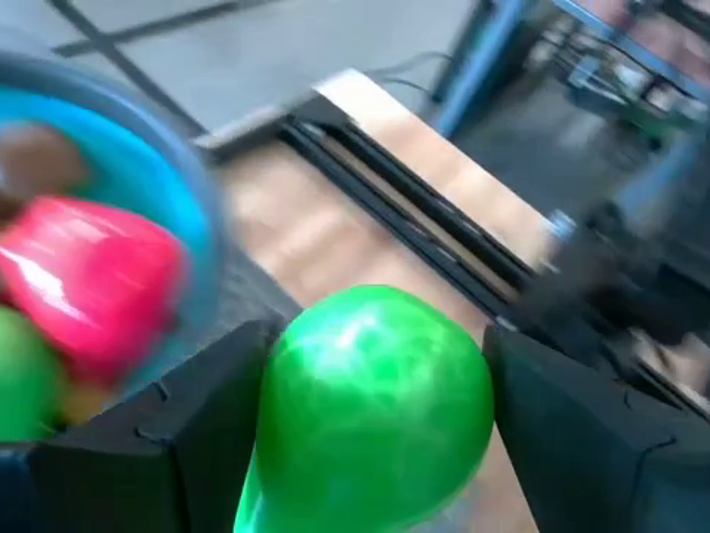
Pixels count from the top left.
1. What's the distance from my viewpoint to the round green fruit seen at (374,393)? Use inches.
Estimated at 3.4 in.
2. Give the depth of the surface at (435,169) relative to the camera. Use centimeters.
It's about 57.2 cm away.
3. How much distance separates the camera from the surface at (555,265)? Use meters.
Roughly 0.507 m.
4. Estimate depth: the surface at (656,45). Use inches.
44.6 in, roughly.
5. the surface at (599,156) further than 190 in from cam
Nope.
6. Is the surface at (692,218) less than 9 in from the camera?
Nope.
